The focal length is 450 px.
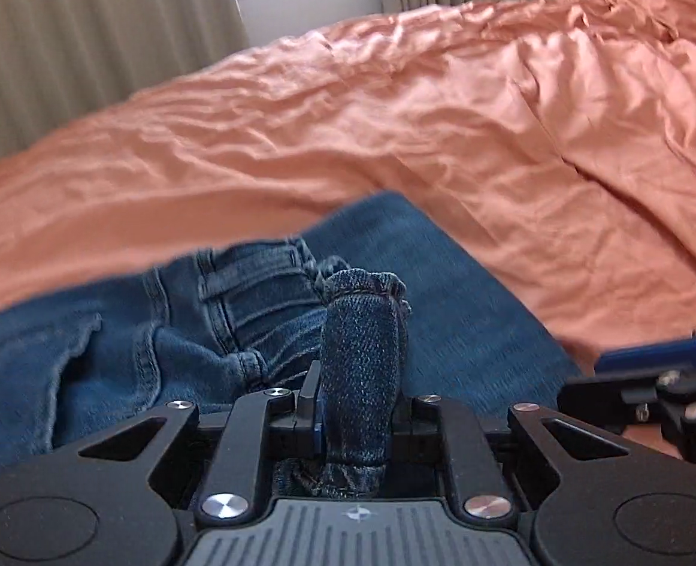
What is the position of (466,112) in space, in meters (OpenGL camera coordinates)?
(0.115, 0.166, -0.400)

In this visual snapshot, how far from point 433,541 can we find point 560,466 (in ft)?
0.093

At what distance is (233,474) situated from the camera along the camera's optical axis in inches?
2.75

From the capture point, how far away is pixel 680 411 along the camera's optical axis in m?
0.104

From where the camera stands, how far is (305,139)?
0.460m

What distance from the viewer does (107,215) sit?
0.436m

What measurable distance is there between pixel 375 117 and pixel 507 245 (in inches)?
9.97

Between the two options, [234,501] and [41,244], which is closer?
[234,501]

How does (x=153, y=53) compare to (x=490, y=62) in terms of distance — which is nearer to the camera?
(x=490, y=62)

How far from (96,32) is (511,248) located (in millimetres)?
1511

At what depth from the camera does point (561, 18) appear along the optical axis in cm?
63.7

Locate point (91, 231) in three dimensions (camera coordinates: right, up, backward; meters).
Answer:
(-0.278, 0.054, -0.422)

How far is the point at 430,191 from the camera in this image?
0.329 metres

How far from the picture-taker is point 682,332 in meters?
0.196

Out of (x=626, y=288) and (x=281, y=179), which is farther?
(x=281, y=179)

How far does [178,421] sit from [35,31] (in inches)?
64.32

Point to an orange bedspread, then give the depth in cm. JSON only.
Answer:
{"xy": [415, 121], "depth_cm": 42.4}

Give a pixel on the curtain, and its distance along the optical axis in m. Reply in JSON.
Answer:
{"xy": [26, 19], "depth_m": 0.990}

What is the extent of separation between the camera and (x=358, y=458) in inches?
3.88
